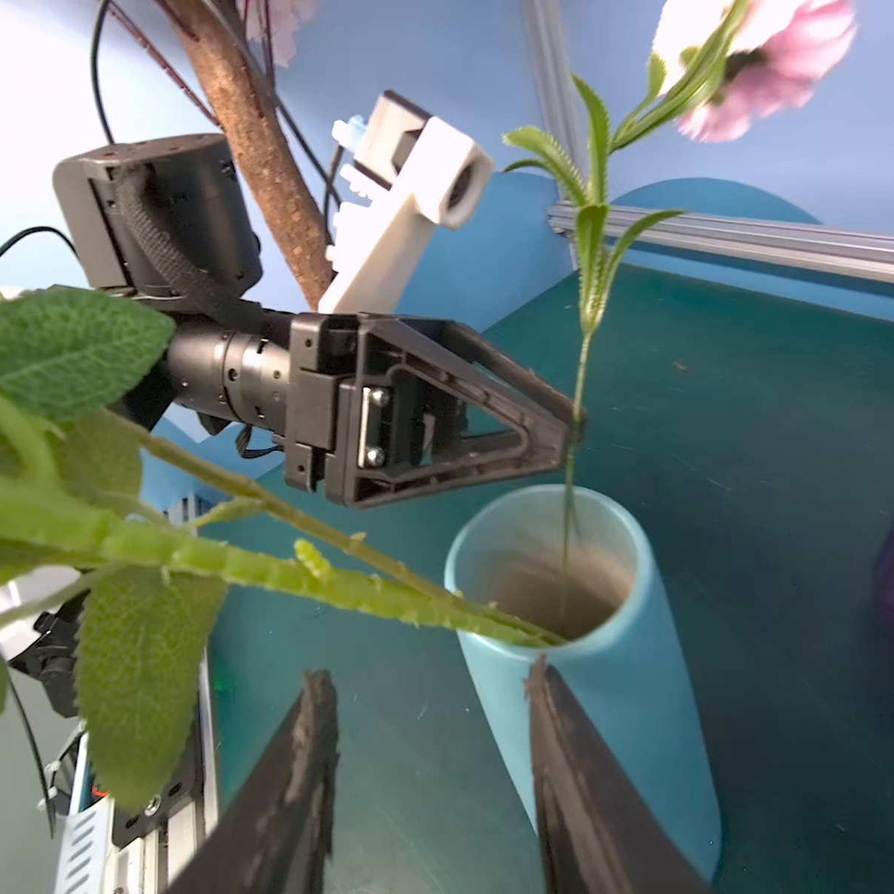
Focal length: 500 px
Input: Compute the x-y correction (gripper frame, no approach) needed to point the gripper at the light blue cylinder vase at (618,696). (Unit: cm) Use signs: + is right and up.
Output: +6.3, -5.8
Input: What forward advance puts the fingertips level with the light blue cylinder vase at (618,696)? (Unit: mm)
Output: 46
